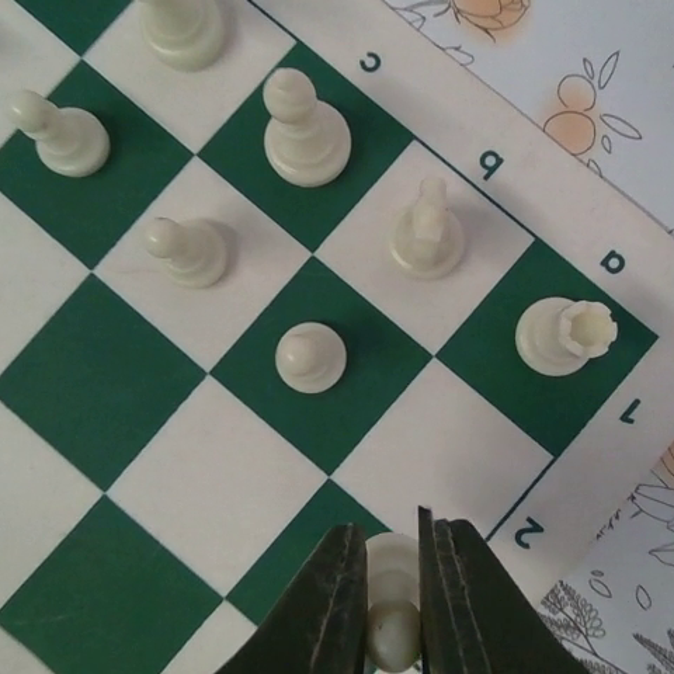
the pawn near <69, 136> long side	21 millimeters.
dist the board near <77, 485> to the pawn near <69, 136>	79 millimeters.
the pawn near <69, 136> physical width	14 millimeters.
